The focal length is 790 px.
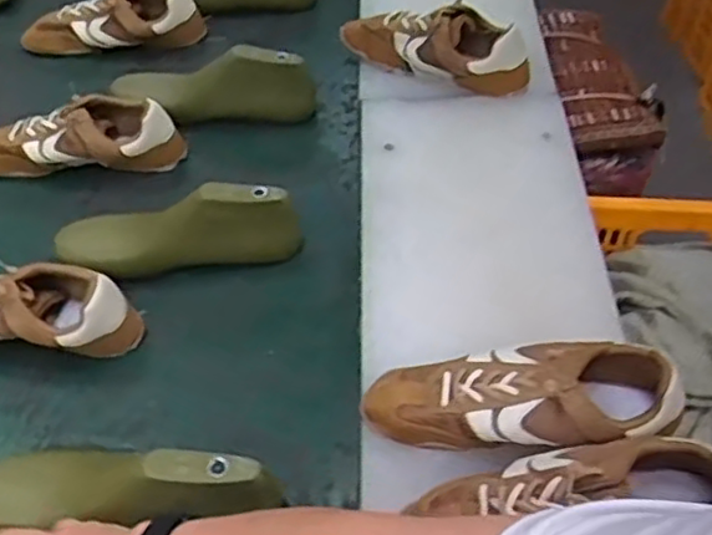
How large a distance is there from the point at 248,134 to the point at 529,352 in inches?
19.79

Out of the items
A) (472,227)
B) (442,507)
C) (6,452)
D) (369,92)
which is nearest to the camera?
(442,507)

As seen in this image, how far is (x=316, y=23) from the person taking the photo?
4.112 feet

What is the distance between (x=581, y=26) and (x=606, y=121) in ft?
0.947

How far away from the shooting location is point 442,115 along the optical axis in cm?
94.5

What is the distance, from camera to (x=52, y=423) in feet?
2.433

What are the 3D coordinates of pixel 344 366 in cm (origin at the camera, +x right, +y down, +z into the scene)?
(-1.2, 10.2, 81.8)

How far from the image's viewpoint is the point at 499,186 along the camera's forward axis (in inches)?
37.16

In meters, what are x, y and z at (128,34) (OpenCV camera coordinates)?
(-0.321, -0.330, 1.118)

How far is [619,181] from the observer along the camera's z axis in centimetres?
127.9

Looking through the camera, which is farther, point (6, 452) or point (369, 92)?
point (369, 92)

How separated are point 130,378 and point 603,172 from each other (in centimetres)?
81.0

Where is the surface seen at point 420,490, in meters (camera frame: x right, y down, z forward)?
(0.054, 0.188, 0.669)

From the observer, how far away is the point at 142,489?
0.602 meters

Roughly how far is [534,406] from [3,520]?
43.7 cm

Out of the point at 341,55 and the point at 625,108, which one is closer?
the point at 341,55

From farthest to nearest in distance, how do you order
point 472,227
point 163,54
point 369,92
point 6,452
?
point 163,54 > point 369,92 > point 472,227 > point 6,452

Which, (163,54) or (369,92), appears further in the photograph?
(163,54)

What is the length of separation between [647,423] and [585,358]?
71mm

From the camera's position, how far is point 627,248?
1.047m

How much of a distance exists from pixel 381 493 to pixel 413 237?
0.295 metres

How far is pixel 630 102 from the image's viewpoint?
1.236 metres

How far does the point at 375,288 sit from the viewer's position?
770 mm
